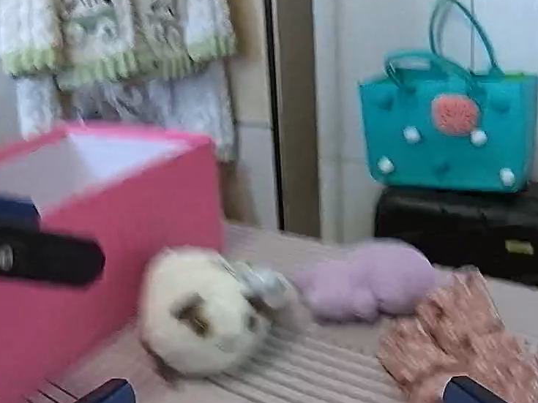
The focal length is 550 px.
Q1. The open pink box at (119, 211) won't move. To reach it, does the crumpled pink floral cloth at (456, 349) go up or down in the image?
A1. up

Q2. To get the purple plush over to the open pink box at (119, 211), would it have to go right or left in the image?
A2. left

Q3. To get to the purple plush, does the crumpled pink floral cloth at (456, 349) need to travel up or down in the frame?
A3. up

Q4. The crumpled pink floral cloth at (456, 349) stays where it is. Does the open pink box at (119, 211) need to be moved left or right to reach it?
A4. right

